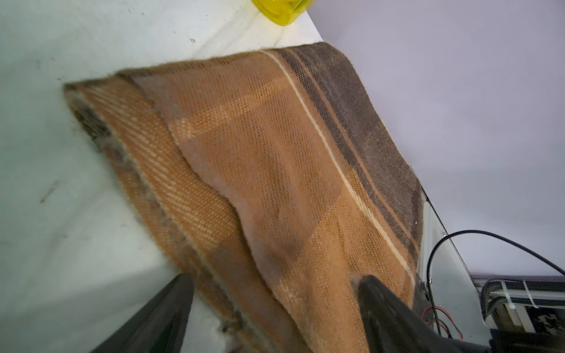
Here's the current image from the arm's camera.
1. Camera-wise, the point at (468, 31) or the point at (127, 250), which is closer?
point at (127, 250)
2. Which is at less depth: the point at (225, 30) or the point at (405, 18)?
point at (225, 30)
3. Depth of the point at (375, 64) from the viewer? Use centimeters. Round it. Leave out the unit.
34
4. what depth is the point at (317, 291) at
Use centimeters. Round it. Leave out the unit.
11
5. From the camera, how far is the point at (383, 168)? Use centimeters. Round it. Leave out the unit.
21
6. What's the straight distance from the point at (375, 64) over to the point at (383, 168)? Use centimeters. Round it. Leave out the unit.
22
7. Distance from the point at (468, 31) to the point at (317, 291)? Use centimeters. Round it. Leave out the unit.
38
